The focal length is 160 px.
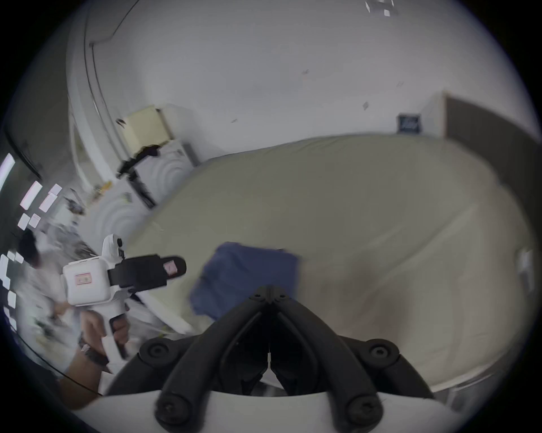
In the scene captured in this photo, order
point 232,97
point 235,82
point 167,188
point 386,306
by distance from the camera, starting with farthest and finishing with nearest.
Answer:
point 167,188, point 232,97, point 235,82, point 386,306

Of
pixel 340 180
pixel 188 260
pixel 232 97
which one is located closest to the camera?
pixel 188 260

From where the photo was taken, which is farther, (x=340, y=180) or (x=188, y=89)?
(x=188, y=89)

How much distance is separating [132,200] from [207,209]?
32.06 inches

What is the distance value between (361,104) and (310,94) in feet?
1.125

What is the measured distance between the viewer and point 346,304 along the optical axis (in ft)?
0.747

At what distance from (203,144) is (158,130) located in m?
0.532

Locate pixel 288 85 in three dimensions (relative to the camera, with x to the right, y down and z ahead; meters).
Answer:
(0.116, -0.877, 0.830)

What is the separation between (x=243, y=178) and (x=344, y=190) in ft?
1.574

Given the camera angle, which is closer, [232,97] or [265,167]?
[265,167]

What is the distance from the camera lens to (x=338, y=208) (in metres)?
0.403

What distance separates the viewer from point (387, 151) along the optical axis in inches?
21.98

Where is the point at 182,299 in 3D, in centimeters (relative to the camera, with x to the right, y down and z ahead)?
(-22.9, 21.4, 33.9)

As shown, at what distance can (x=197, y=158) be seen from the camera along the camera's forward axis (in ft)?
5.050

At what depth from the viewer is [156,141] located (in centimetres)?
120.7

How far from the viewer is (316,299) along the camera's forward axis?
0.835 feet

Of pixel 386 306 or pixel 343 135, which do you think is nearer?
pixel 386 306

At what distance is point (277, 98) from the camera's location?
91.9 centimetres

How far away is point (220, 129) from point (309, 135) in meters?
0.763

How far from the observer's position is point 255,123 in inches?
43.31

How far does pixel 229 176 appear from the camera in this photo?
84.4cm

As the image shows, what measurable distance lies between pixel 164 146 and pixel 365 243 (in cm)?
156.2

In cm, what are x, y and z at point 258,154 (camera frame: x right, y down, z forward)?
(-8.4, -41.2, 100.1)
